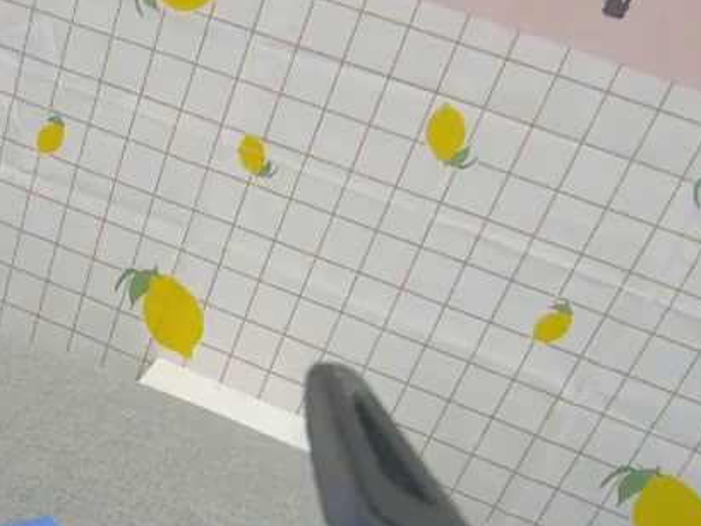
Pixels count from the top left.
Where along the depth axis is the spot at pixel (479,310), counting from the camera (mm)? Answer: 963 millimeters
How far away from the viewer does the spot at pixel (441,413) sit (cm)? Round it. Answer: 99 centimeters
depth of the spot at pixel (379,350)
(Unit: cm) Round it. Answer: 98 centimeters
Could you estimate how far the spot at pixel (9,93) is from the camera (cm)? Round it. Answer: 93 centimeters
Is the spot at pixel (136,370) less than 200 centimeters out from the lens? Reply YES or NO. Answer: YES
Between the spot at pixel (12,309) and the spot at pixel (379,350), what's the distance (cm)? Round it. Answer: 45 centimeters
